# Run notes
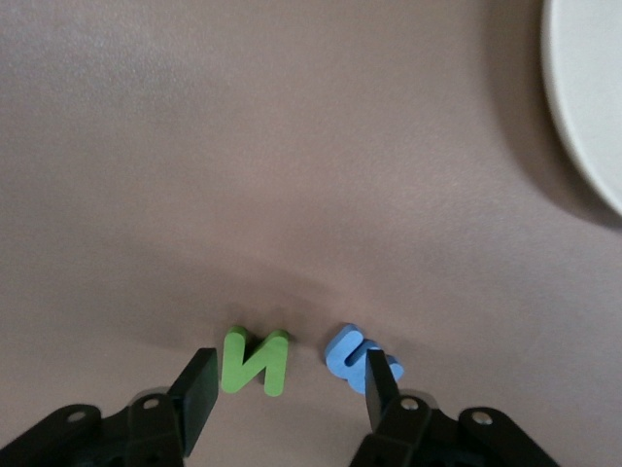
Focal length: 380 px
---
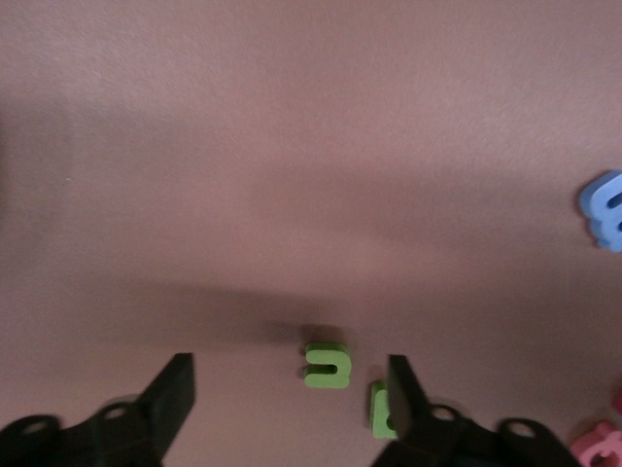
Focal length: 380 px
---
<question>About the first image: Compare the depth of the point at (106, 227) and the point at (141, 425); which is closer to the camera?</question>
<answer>the point at (141, 425)</answer>
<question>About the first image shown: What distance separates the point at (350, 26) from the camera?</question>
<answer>roughly 6.1 inches</answer>
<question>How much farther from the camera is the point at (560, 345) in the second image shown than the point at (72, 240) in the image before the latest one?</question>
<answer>1.7 inches</answer>
